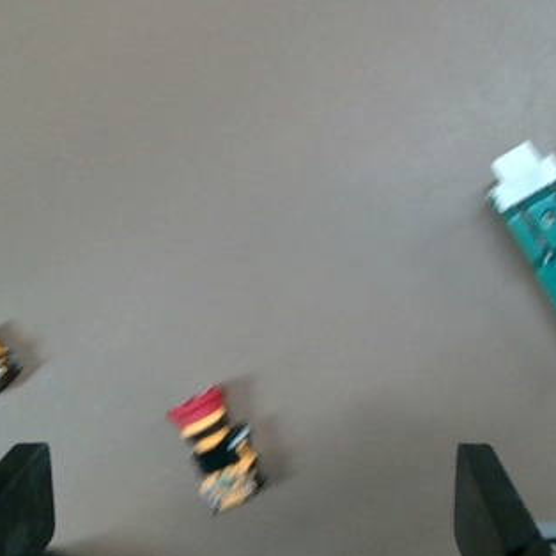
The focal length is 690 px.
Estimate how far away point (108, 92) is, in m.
0.50
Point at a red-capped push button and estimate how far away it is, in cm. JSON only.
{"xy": [213, 443], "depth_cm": 44.9}
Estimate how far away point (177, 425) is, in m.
0.48
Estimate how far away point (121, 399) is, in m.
0.49
